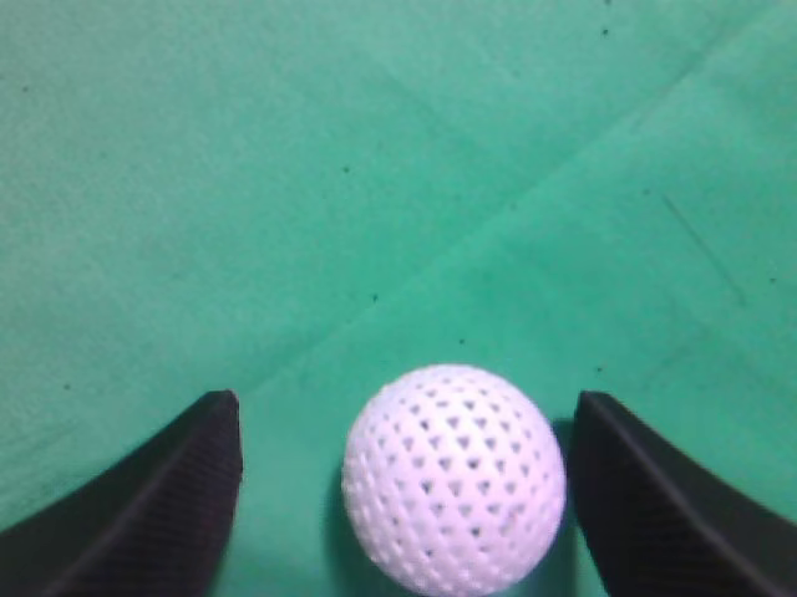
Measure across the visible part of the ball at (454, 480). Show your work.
True size ≈ 3.8 cm
Opposite edges: (341, 480), (565, 480)
Size in the image = 565 - 341 = 224 px
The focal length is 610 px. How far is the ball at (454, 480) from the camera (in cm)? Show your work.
Distance from the camera = focal length × true size / size in the image = 610 × 3.8 / 224 = 10.3 cm
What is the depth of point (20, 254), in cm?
13.2
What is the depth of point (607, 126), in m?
0.13
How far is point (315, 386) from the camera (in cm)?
13.4
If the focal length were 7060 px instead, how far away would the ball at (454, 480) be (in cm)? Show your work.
Distance from the camera = focal length × true size / size in the image = 7060 × 3.8 / 224 = 119.8 cm
